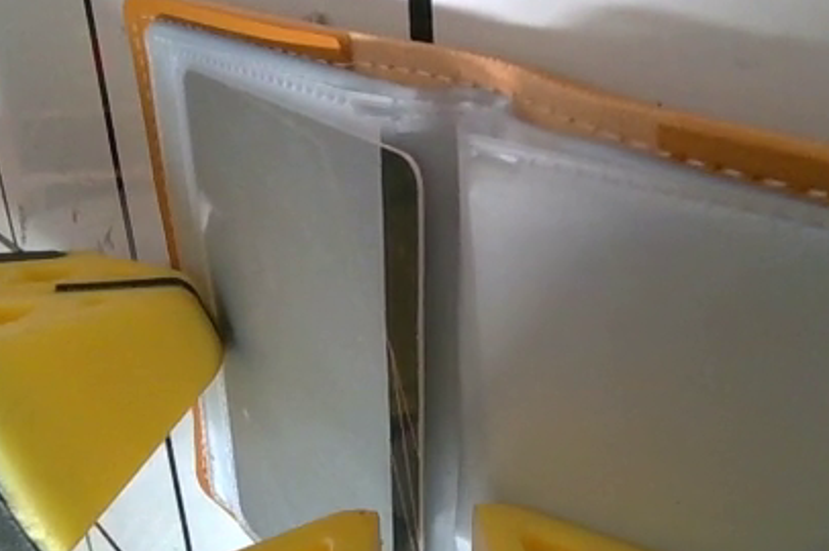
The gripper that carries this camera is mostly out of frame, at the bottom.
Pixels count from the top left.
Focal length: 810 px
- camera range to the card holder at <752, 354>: 6.4cm
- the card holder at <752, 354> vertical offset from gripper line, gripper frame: 3.7cm up
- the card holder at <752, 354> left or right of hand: right
